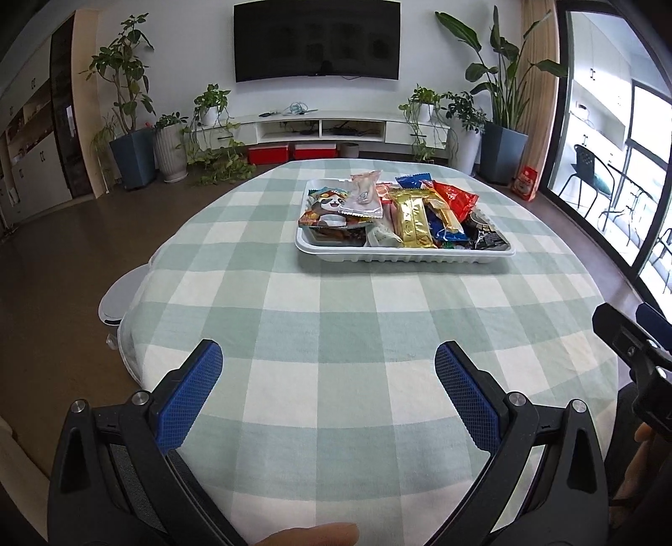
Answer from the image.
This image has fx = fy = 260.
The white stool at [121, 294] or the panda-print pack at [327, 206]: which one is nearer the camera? The panda-print pack
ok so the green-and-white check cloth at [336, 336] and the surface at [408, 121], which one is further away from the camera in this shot The surface at [408, 121]
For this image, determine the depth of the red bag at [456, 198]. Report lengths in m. ~0.339m
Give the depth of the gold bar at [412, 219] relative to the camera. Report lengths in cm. ~29.9cm
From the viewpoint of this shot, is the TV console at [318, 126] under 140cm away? No
